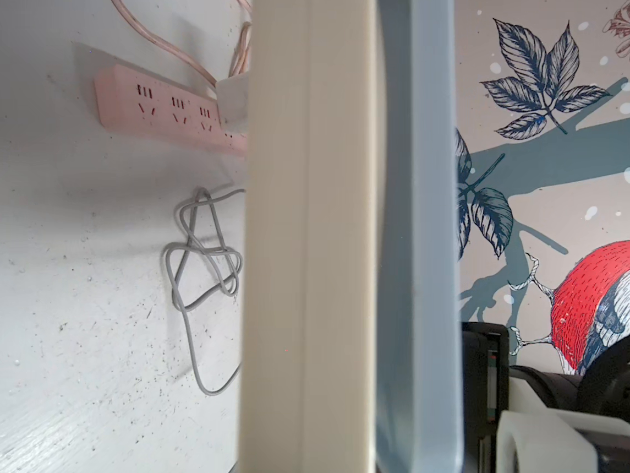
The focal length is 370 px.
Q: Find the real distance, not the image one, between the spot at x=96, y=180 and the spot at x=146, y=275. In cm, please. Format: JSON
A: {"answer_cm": 8.7}
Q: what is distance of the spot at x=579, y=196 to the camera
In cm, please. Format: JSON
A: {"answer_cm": 70.7}
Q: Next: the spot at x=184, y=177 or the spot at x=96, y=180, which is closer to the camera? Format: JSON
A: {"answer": "spot at x=96, y=180"}
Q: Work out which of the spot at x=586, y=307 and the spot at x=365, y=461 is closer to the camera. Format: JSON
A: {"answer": "spot at x=365, y=461"}
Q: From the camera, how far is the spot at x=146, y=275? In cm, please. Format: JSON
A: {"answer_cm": 33.1}
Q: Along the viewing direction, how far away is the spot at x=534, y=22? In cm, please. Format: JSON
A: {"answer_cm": 69.3}
